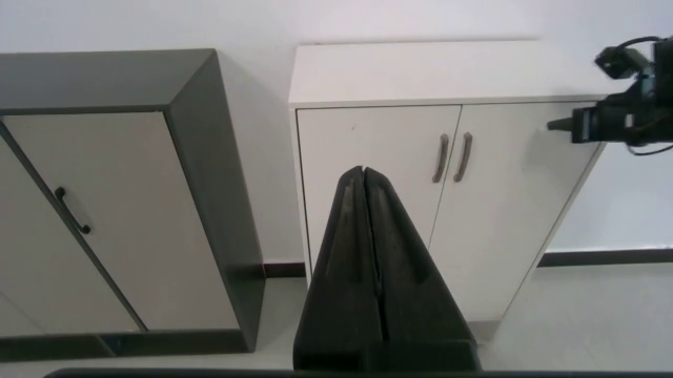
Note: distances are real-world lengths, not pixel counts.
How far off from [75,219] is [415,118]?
62.4 centimetres

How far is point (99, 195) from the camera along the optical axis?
0.598 m

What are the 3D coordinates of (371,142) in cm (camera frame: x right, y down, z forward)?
(5.9, -8.1, 54.2)

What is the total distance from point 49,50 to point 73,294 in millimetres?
523

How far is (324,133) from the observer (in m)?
0.529

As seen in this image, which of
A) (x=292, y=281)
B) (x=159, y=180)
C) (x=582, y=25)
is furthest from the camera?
(x=292, y=281)

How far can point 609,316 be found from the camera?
106.3cm

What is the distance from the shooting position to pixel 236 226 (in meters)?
0.828

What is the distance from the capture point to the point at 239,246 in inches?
33.80

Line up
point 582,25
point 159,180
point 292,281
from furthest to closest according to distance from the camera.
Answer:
point 292,281 → point 582,25 → point 159,180

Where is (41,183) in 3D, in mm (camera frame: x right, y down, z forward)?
(-488, -19, 581)

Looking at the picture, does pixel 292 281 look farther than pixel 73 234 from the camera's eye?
Yes

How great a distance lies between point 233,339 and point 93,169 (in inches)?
22.56

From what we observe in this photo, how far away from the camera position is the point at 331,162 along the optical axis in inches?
22.18

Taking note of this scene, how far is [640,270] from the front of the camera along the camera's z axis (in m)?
1.162

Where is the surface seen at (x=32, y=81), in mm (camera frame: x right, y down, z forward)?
(-501, -189, 579)

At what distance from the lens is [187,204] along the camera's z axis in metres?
0.610

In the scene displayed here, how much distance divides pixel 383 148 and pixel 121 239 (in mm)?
524

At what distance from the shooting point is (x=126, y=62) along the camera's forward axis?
642 millimetres

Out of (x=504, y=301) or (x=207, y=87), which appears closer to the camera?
(x=207, y=87)

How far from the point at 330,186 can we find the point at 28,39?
2.203ft

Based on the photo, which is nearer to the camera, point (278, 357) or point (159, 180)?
point (159, 180)

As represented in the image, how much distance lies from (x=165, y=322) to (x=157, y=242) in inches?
11.94
